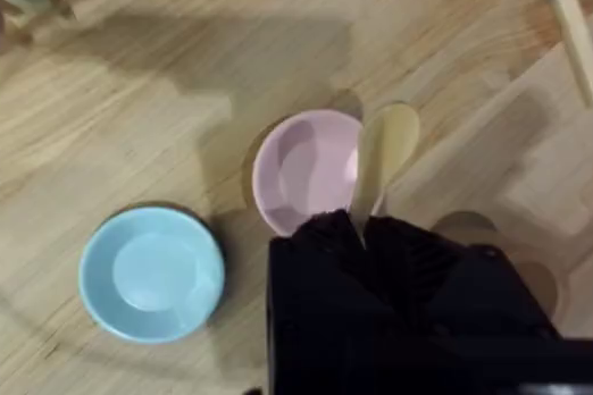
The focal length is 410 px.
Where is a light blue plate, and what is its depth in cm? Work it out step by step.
Pixel: (152, 262)
Edges: (80, 275), (223, 275)
Apparent size = 223 - 80 = 143 px
Real size ≈ 7.7 cm
Depth = focal length · real size / apparent size = 410 · 7.7 / 143 = 22.1 cm
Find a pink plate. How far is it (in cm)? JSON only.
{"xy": [306, 161], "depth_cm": 24.0}
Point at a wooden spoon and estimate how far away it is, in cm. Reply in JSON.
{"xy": [589, 60], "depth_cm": 26.0}
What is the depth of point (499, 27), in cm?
25.3
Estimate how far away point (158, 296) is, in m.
0.239
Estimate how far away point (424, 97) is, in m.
0.252
